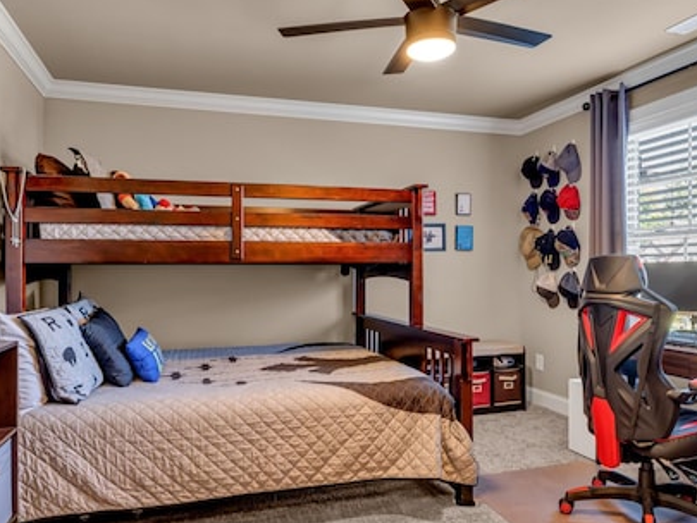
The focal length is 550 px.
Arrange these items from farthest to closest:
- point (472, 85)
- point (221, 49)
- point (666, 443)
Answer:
point (472, 85) → point (221, 49) → point (666, 443)

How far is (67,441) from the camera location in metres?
2.10

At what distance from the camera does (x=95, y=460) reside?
2.12 meters

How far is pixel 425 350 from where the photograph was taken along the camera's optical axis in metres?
2.92

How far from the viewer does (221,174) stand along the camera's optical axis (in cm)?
405

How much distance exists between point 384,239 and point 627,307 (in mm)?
1433

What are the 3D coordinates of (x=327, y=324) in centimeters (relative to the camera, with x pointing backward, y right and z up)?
(-421, -16, -49)

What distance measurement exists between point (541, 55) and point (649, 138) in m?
0.98

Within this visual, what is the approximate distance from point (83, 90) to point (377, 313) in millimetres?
2651

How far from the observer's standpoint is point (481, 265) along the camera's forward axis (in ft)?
15.4

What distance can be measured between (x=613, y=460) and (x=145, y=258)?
2.35 m

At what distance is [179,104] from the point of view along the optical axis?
396 cm

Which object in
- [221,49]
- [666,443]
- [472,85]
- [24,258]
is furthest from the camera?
[472,85]

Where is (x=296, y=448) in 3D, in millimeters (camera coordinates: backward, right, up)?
(-2316, -224, -813)

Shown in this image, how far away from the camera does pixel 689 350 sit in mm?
2629

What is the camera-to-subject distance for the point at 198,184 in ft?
9.46

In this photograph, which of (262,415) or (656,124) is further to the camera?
(656,124)

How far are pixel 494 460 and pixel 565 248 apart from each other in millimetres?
1770

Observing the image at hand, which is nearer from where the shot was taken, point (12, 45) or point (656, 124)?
point (12, 45)

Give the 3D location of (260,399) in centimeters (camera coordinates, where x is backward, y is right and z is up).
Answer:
(-233, -38, -60)

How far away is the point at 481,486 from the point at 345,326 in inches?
70.2

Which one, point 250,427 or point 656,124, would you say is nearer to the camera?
point 250,427

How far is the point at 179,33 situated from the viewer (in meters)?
3.01
